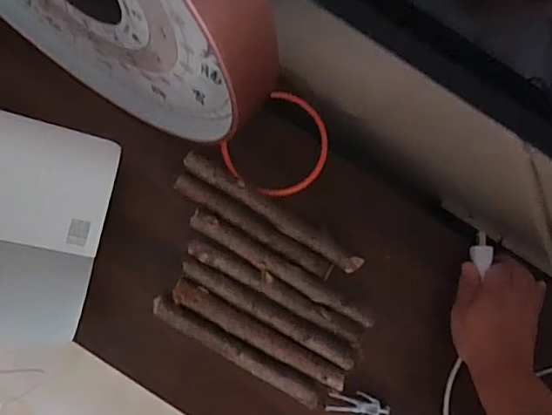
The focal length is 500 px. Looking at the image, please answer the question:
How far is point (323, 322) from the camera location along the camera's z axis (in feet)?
1.580

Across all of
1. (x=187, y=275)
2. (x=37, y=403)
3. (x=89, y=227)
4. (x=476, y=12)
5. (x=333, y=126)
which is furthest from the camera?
(x=476, y=12)

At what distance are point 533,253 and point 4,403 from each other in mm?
890

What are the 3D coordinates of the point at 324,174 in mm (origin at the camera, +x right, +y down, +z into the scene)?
(50, -34, 516)

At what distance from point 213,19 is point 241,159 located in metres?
0.245

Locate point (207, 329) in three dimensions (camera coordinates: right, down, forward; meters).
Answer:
(-0.065, 0.116, 0.473)

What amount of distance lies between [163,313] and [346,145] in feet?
0.827

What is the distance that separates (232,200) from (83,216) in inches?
5.60

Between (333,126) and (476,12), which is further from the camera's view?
(476,12)

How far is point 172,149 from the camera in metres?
0.508

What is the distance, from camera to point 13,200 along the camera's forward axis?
381mm

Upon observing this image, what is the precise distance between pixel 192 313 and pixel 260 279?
0.236ft

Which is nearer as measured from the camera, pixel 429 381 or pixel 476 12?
pixel 429 381

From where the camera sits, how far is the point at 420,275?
1.775 ft

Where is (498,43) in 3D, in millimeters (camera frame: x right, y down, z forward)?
(469, -346, 1050)

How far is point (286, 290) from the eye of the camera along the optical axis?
48.3cm

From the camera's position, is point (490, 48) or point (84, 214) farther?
point (490, 48)

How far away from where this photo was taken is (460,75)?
0.485 meters

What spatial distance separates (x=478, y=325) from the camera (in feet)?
1.507

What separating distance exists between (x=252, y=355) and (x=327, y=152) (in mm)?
217

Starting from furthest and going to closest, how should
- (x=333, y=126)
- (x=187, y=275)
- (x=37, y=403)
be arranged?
(x=37, y=403)
(x=333, y=126)
(x=187, y=275)

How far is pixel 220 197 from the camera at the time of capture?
19.21 inches

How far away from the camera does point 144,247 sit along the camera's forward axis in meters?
0.517
